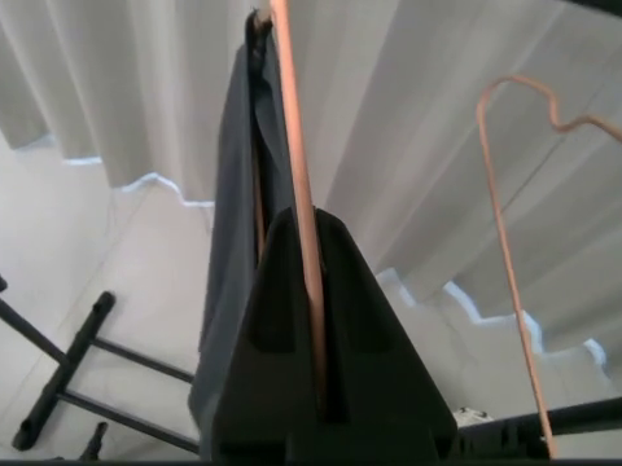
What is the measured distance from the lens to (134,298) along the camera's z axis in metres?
1.11

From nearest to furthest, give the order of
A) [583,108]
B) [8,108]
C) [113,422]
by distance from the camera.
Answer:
[583,108] < [113,422] < [8,108]

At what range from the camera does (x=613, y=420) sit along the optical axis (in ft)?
1.10

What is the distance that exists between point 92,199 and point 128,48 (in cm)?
52.9

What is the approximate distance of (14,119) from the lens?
116.0 cm

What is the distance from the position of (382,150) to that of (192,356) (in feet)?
2.28

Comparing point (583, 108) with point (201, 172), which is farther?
point (201, 172)

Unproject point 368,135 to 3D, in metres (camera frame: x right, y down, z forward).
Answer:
(0.116, -0.203, 0.887)

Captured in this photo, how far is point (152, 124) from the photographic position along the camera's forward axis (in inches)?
42.44

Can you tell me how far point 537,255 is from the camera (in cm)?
102.7

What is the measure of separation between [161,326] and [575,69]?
40.42 inches

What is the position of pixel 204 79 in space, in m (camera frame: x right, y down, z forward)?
(-0.234, -0.335, 0.894)

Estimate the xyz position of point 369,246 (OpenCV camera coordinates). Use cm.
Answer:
(15.6, 3.7, 116.5)

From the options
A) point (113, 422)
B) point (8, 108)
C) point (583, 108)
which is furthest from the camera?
point (8, 108)

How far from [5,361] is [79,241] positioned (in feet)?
1.19

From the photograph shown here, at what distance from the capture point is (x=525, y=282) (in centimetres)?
113.1

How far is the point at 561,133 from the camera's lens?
75.3 centimetres

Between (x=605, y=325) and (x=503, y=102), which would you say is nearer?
(x=503, y=102)

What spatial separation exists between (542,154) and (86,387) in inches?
43.75

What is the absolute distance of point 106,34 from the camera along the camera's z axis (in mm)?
853

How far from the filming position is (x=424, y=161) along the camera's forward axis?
0.88 metres

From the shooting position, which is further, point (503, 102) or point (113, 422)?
point (113, 422)

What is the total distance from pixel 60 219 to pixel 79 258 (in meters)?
0.15
